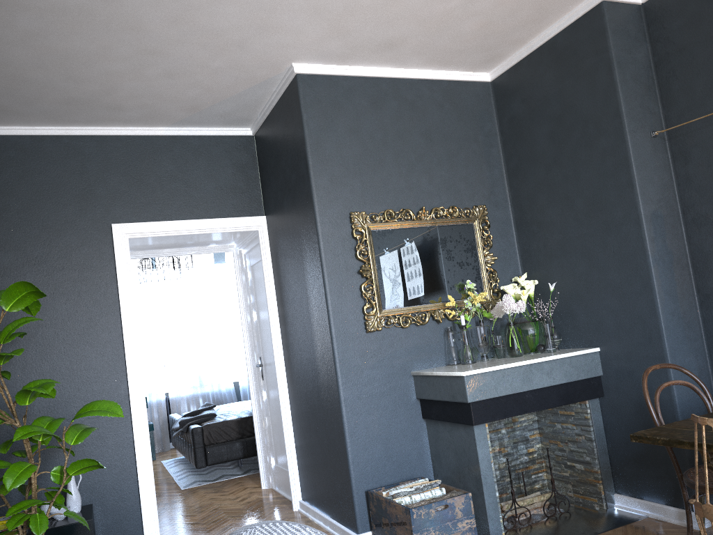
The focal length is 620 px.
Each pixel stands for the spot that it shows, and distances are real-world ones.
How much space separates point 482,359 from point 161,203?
8.50 feet

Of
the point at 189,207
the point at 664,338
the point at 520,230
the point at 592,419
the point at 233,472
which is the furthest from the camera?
the point at 233,472

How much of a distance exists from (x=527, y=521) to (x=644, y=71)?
2.73m

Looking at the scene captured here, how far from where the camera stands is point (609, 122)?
11.7 ft

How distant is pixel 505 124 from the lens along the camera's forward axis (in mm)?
4427

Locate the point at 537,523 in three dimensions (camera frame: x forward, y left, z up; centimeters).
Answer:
(366, -107, -146)

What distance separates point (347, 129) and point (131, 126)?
66.9 inches

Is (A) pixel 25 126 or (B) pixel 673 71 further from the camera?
(A) pixel 25 126

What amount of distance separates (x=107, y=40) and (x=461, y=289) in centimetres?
260

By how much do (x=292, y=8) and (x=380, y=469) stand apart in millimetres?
2691

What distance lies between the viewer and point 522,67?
13.8ft

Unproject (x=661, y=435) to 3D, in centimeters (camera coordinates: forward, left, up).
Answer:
(232, -115, -60)

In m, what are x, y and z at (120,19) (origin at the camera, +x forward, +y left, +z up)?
(3.13, 1.20, 1.31)

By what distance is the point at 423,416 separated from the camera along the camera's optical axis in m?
3.93

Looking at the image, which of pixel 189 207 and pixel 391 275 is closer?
pixel 391 275

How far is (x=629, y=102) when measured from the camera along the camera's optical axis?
3501 millimetres

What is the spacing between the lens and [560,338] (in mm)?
3967

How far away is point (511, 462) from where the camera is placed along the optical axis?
411 cm

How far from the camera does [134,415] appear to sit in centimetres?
431

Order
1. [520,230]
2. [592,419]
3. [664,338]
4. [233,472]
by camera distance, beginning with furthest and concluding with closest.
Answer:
[233,472] → [520,230] → [592,419] → [664,338]

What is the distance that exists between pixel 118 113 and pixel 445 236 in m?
2.42

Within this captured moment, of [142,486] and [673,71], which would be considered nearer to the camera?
[673,71]

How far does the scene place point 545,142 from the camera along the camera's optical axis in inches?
160
